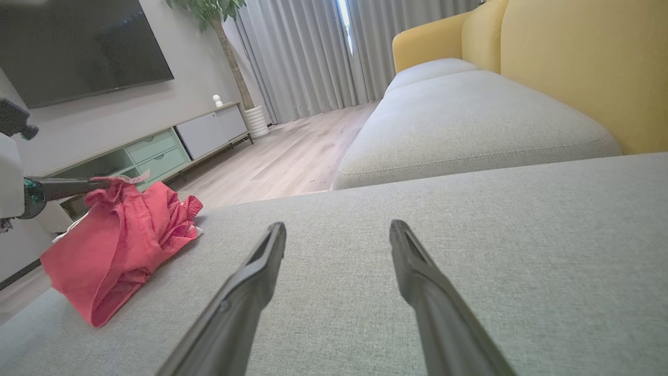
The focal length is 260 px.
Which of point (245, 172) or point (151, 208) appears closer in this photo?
point (151, 208)

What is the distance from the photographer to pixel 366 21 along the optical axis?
300.9 centimetres

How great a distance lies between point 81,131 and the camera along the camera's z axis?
5.881 feet

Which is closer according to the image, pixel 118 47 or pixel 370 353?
pixel 370 353

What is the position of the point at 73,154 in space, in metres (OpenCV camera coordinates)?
(-1.841, -0.383, 1.743)

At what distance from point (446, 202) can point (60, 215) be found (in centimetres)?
214.9

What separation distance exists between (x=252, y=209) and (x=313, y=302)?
27.4 cm

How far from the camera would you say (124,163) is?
6.004ft

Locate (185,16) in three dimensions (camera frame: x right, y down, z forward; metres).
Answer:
(-1.592, -2.063, 2.667)

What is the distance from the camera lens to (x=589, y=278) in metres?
0.166

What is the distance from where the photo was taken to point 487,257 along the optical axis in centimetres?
20.3

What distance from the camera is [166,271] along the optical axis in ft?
1.062

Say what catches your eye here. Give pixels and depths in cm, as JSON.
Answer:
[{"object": "garment", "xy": [120, 246], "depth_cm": 29.9}, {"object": "yellow backrest", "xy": [584, 62], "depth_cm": 54.2}]

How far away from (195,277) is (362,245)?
0.195 meters

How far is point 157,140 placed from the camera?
1.988 metres

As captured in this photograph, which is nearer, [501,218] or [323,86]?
[501,218]

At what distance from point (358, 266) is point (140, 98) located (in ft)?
9.208

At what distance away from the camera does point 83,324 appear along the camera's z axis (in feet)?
0.920
